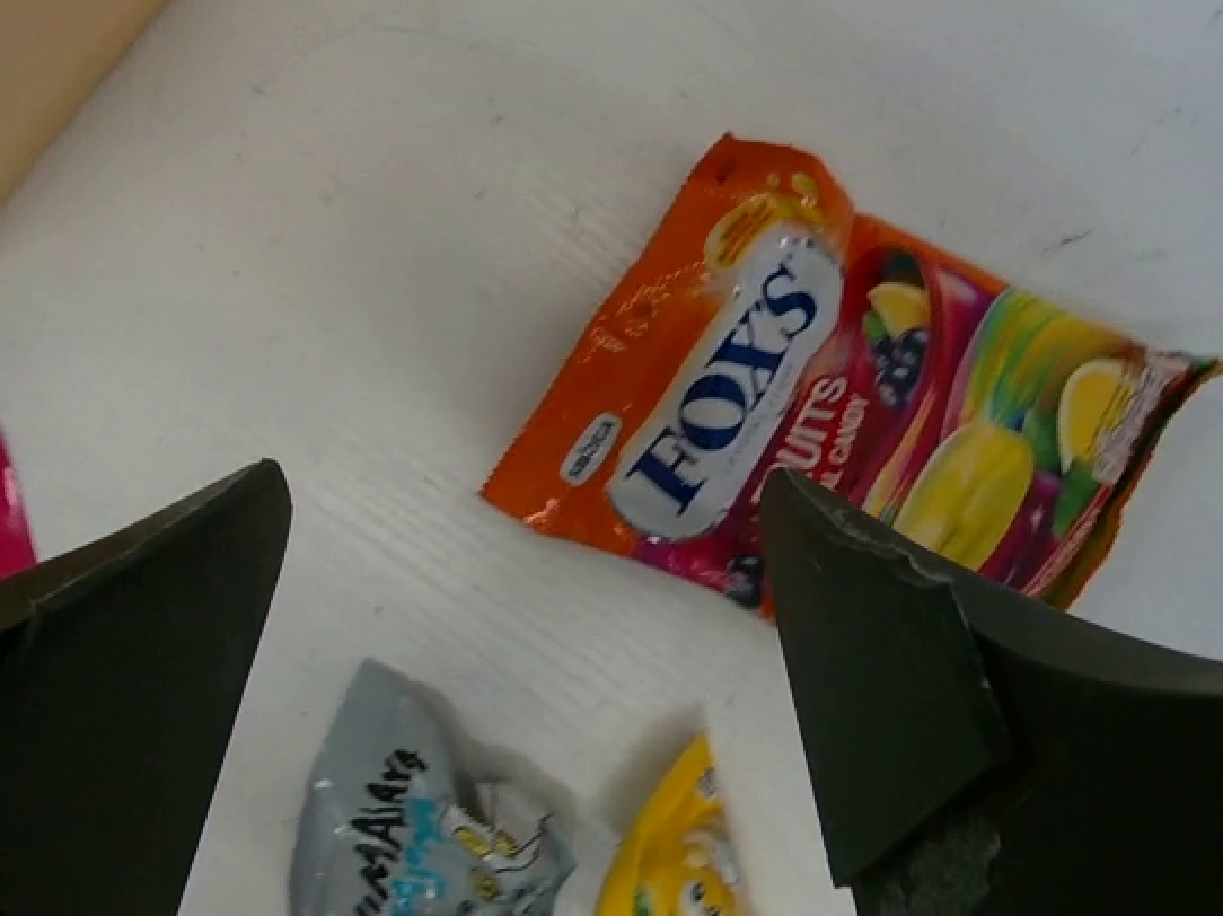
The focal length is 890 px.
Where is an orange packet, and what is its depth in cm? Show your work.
Pixel: (781, 330)
Edge pixels: (600, 306), (1102, 557)
Span in pixels = √((1102 − 600)² + (557 − 306)²) = 561 px
True span ≈ 15.6 cm
Depth = focal length × true span / span in pixels = 890 × 15.6 / 561 = 24.7 cm
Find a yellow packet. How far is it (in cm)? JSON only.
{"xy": [673, 869], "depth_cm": 25.1}
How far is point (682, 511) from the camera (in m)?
0.242
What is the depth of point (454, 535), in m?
0.281
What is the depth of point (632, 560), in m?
0.278
